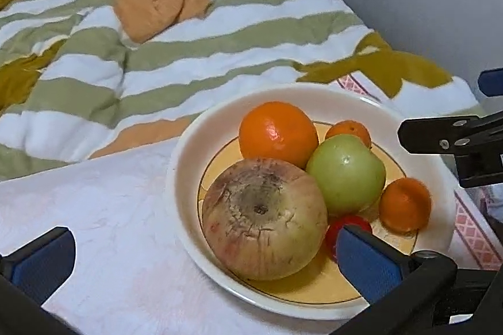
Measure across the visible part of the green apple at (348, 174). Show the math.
Actual size ≈ 5.2 cm
Edges: (329, 138), (366, 207)
Size in the image = √((366 − 329)² + (207 − 138)²) = 78 px
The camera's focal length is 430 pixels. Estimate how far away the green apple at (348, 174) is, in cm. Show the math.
Distance = focal length × actual size / size in the image = 430 × 5.2 / 78 = 28.7 cm
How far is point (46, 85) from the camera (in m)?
0.634
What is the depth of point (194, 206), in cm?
29.1
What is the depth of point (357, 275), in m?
0.123
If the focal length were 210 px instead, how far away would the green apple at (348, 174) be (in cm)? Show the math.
Distance = focal length × actual size / size in the image = 210 × 5.2 / 78 = 14.0 cm
